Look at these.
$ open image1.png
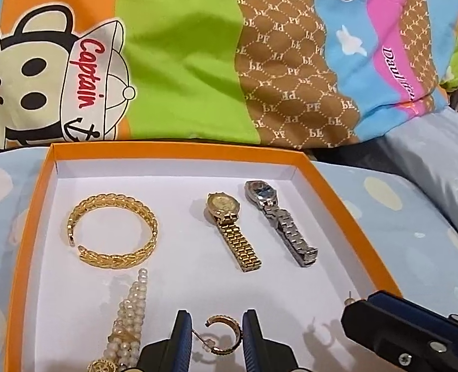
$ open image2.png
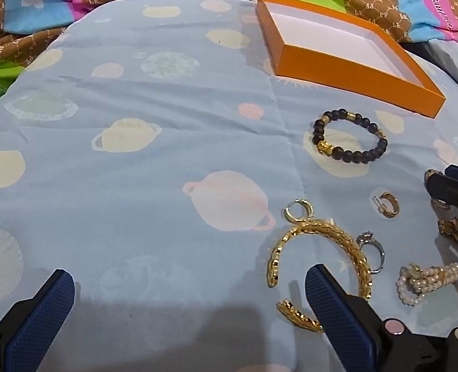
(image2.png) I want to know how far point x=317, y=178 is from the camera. 0.177 meters.
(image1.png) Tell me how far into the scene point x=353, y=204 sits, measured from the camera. 0.276 meters.
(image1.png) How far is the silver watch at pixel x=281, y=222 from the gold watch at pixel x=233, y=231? 0.038 meters.
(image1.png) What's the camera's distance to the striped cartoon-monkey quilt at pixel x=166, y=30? 0.313 meters.
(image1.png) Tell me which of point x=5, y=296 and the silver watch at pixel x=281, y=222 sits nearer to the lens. Point x=5, y=296.
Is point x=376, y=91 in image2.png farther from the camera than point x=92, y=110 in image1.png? No.
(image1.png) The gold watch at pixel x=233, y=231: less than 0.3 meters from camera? Yes.
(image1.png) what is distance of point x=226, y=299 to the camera 0.164 meters.
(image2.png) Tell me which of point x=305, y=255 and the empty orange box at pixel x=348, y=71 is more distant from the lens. The empty orange box at pixel x=348, y=71.
